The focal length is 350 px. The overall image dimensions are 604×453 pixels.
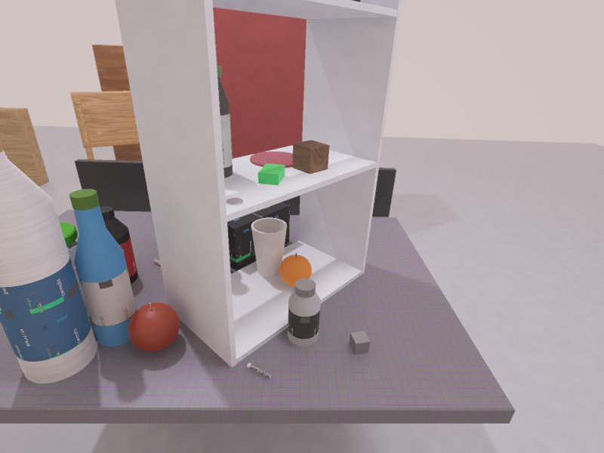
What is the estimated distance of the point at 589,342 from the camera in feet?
4.862

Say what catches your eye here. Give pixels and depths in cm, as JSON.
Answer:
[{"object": "cube", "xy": [310, 156], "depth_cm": 52.1}, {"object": "block", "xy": [271, 174], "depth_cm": 48.1}, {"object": "bottle", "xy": [102, 272], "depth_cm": 46.5}]

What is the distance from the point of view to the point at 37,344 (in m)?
0.432

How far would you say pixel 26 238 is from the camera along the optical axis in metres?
0.381

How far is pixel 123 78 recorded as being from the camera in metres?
1.853

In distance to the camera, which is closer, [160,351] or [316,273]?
[160,351]

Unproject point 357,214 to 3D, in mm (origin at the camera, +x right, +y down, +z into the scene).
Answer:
(106, -24, 670)

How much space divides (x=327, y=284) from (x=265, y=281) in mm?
117

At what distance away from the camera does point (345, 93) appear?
1.988 feet

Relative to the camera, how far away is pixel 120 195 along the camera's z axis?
1025 mm

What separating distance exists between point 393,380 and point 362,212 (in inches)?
11.73

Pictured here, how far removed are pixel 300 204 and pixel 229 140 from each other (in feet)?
0.989

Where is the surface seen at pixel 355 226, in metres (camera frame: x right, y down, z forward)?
(0.105, -0.001, 0.682)

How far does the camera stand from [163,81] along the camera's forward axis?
1.251 ft

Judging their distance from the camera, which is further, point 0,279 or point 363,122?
point 363,122

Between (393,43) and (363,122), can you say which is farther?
(363,122)

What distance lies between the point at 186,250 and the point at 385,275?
408mm

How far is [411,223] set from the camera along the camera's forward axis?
246.1cm
